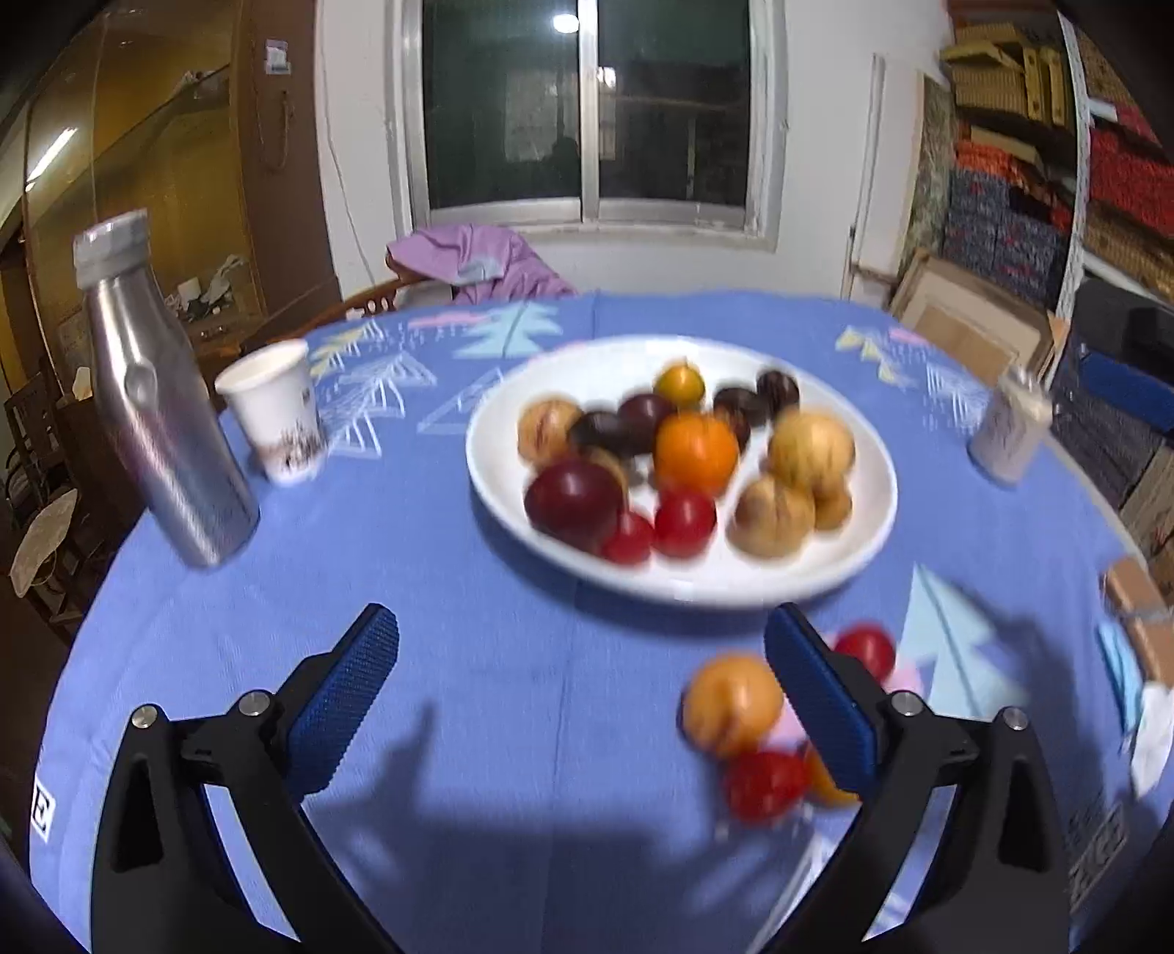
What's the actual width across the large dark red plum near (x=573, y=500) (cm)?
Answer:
3.9
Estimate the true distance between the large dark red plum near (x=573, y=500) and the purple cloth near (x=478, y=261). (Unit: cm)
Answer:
96.9
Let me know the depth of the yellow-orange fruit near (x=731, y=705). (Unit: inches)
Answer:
5.5
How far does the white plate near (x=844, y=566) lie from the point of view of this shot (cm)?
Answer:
17.0
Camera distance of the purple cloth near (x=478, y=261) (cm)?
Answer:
95.3
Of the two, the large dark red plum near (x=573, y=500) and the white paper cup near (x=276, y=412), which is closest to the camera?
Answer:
large dark red plum
